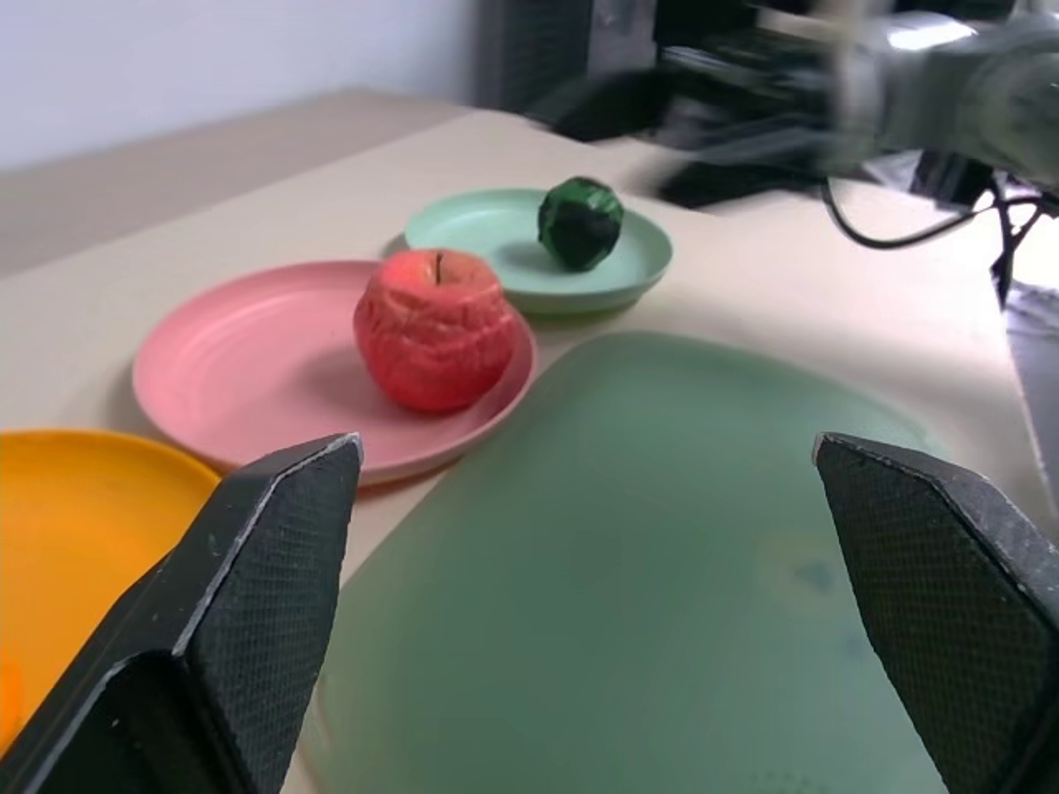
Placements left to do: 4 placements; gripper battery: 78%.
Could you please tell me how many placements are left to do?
4 placements
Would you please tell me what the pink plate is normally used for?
Serving or holding food
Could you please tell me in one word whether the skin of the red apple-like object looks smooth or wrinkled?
Wrinkled
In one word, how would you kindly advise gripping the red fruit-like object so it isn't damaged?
Gently
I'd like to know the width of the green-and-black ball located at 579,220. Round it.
The true width of the green-and-black ball located at 579,220 is 6 centimetres.
